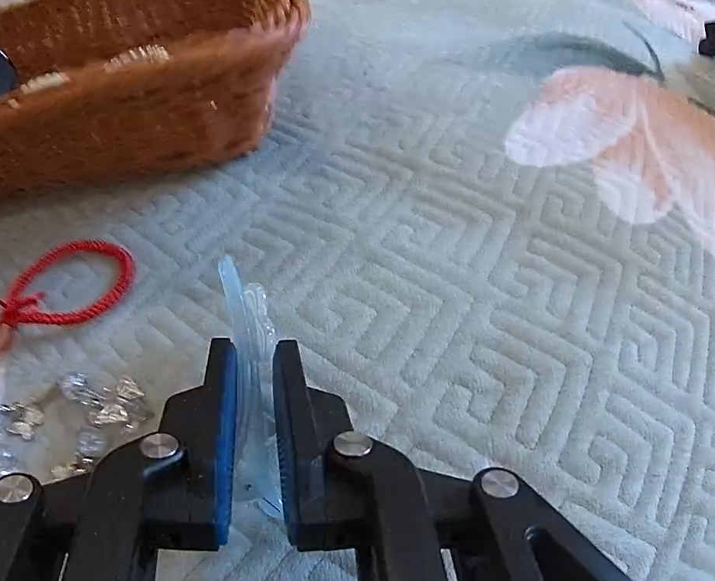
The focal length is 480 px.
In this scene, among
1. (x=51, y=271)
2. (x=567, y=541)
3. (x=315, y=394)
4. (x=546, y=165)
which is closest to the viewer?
(x=567, y=541)

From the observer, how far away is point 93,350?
14.3 cm

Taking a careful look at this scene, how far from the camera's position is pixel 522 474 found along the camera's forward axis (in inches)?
4.74

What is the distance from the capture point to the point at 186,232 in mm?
174

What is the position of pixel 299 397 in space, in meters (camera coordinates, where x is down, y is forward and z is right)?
(0.022, 0.097, -0.011)

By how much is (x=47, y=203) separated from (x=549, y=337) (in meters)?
0.216

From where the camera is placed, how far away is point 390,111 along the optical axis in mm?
220

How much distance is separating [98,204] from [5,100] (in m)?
0.066

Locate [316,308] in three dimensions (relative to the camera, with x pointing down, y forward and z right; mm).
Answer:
(6, 153, -13)

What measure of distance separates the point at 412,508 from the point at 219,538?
31 millimetres

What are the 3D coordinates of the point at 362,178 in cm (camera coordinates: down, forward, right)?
(-4.5, 19.1, 0.3)

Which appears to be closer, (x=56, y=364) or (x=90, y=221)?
(x=56, y=364)

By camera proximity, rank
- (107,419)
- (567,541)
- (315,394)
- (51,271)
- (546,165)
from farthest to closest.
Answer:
(546,165), (51,271), (107,419), (315,394), (567,541)

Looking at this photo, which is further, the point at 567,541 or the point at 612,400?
the point at 612,400

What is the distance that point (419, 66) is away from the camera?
0.247 meters

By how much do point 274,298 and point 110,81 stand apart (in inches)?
3.60

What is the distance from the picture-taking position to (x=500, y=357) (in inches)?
5.59

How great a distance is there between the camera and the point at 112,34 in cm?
25.0

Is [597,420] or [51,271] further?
[51,271]

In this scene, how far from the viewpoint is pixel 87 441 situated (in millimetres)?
123

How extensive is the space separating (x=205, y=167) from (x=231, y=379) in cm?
12.7

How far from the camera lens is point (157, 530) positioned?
65 mm

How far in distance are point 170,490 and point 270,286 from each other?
9.5 cm
